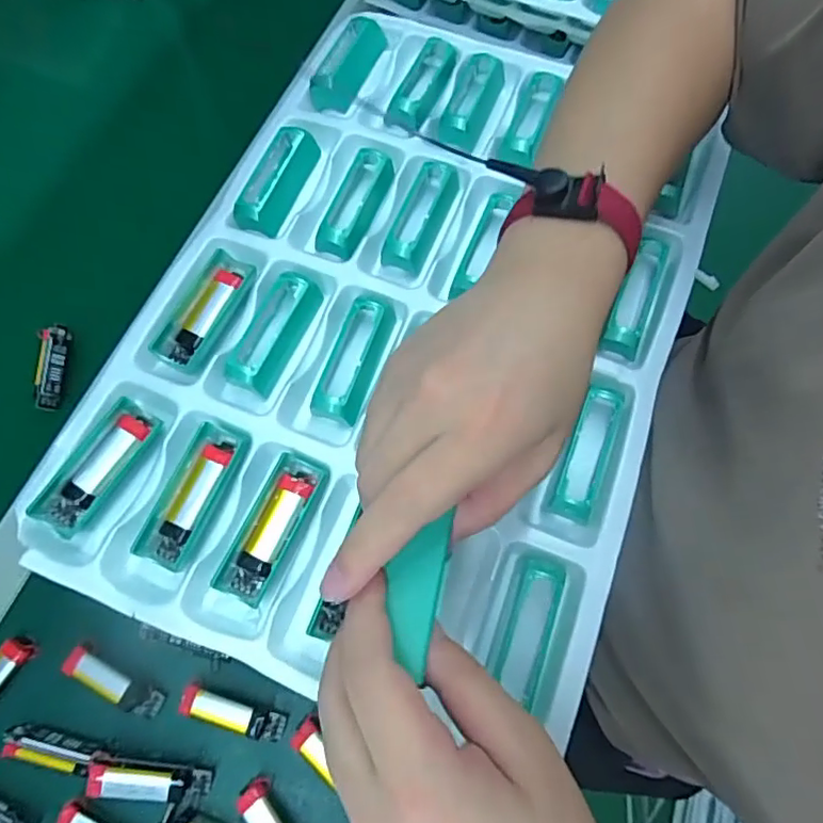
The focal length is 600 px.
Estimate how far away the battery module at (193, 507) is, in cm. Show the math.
Edge pixels: (222, 442), (159, 558)
True size ≈ 7.5 cm
Size in pixels = √((222 − 159)² + (558 − 442)²) = 132 px
Depth = focal length × true size ÷ size in pixels = 600 × 7.5 ÷ 132 = 34.1 cm
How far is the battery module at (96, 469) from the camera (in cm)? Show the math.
Edge pixels: (142, 417), (57, 520)
True size ≈ 7.6 cm
Size in pixels = √((142 − 57)² + (520 − 417)²) = 134 px
Depth = focal length × true size ÷ size in pixels = 600 × 7.6 ÷ 134 = 34.0 cm
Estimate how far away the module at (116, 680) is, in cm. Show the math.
Edge pixels: (67, 656), (159, 711)
True size ≈ 6.9 cm
Size in pixels = √((159 − 67)² + (711 − 656)²) = 107 px
Depth = focal length × true size ÷ size in pixels = 600 × 6.9 ÷ 107 = 38.7 cm
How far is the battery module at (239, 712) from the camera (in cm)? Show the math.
Edge pixels: (181, 696), (284, 731)
True size ≈ 6.9 cm
Size in pixels = √((284 − 181)² + (731 − 696)²) = 109 px
Depth = focal length × true size ÷ size in pixels = 600 × 6.9 ÷ 109 = 38.0 cm
